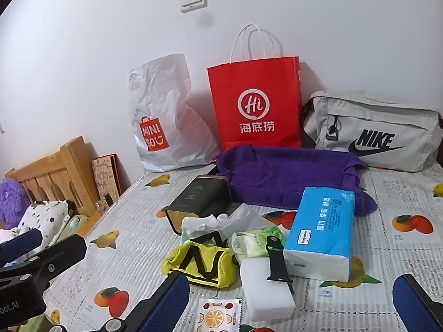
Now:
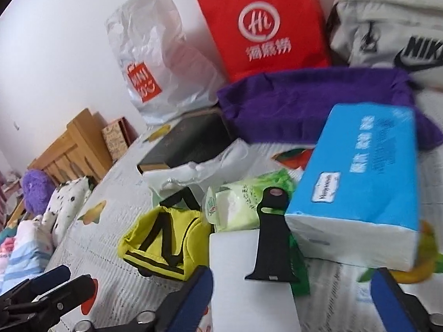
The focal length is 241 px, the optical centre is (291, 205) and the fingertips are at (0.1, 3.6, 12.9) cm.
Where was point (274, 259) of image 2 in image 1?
[280, 271]
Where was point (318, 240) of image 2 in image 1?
[298, 264]
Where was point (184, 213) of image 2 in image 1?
[209, 247]
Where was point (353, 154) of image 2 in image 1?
[317, 220]
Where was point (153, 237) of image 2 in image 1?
[187, 261]
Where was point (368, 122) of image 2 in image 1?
[326, 202]
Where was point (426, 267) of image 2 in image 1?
[357, 280]
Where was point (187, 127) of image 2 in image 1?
[204, 187]
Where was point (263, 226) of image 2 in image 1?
[270, 256]
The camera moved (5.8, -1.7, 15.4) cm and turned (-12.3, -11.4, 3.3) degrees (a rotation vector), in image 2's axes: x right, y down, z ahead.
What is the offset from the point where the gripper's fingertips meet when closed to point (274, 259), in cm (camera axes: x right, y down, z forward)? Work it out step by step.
In image 1: (280, 271)
Lens distortion: small
With the camera's turn undone = (280, 271) rotated by (12.3, 11.4, -3.3) degrees = (330, 217)
Parallax in x = 330 − 274 = 56 px
Pixels from centre = 330 − 291 = 39 px
Depth = (focal length × move right − pixels from centre × move ahead) ÷ parallax = (241 × 5.8 − 39 × 15.4) ÷ 56 = (1397.8 − 600.6) ÷ 56 = 797.2 ÷ 56 = 14.2 cm
Right of the camera = (x − centre x) × depth ÷ focal length = (274 − 291) × 14.2 ÷ 241 = -1.0 cm
Down from the camera = (y − centre y) × depth ÷ focal length = (259 − 205) × 14.2 ÷ 241 = 3.2 cm
Offset = (right, down, depth) − fingertips = (-1.0, 3.2, 14.2) − (0.1, 3.6, 12.9) = (-1.1, -0.4, 1.3) cm
Between the fingers? maybe
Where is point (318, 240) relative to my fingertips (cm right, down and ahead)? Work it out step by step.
In image 1: (298, 264)
Lens distortion: small
With the camera's turn undone = (298, 264) rotated by (12.3, 11.4, -3.3) degrees = (348, 210)
Parallax in x = 348 − 318 = 30 px
Pixels from centre = 348 − 291 = 57 px
Depth = (focal length × move right − pixels from centre × move ahead) ÷ parallax = (241 × 5.8 − 57 × 15.4) ÷ 30 = (1397.8 − 877.8) ÷ 30 = 520 ÷ 30 = 17.3 cm
Right of the camera = (x − centre x) × depth ÷ focal length = (318 − 291) × 17.3 ÷ 241 = 1.9 cm
Down from the camera = (y − centre y) × depth ÷ focal length = (240 − 205) × 17.3 ÷ 241 = 2.5 cm
Offset = (right, down, depth) − fingertips = (1.9, 2.5, 17.3) − (0.1, 3.6, 12.9) = (1.8, -1.1, 4.4) cm
Between the fingers? no
